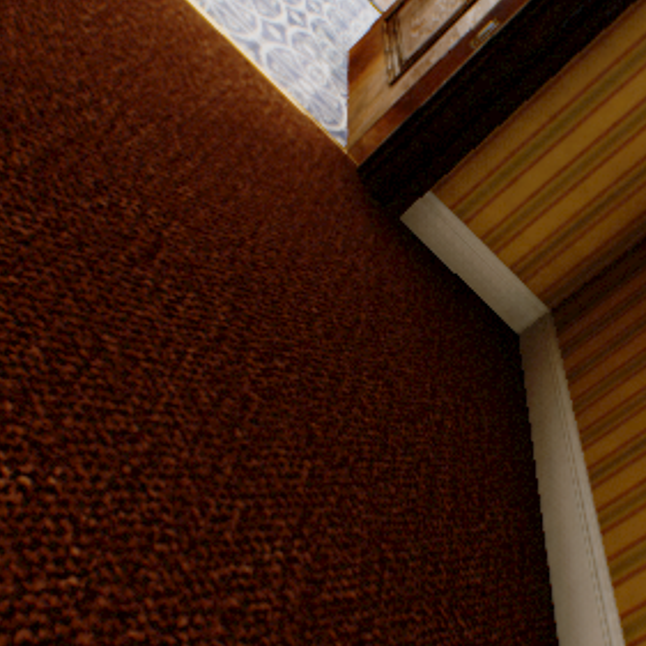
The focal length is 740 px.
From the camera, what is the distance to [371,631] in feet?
4.09

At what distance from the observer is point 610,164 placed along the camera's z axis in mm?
2408

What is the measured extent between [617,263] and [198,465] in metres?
1.88

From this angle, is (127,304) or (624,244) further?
(624,244)

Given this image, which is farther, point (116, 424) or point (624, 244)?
point (624, 244)

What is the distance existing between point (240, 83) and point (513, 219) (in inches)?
40.3

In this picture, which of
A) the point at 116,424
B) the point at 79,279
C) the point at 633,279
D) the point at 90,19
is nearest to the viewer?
the point at 116,424

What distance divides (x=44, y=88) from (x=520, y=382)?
1.65 meters

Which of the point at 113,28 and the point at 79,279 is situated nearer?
the point at 79,279

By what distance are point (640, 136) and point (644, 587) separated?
152 centimetres

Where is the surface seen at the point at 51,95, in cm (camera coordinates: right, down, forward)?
(-53, -46, 163)

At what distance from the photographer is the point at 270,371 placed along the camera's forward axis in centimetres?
153

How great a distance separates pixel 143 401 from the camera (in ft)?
4.09

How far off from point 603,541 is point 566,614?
20cm

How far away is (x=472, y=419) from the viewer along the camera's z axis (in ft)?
6.64

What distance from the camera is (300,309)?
5.78ft

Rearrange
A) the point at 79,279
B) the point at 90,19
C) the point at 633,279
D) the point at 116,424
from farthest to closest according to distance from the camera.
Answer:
the point at 633,279, the point at 90,19, the point at 79,279, the point at 116,424

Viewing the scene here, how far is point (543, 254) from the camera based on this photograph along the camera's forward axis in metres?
2.61

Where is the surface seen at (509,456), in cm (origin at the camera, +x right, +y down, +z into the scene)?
(54, 38, 204)

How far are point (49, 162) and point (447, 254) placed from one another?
153 centimetres

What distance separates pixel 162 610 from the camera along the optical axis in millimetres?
1027

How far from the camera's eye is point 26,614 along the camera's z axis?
916 millimetres

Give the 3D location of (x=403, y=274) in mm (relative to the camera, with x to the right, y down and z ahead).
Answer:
(271, -155, 2342)
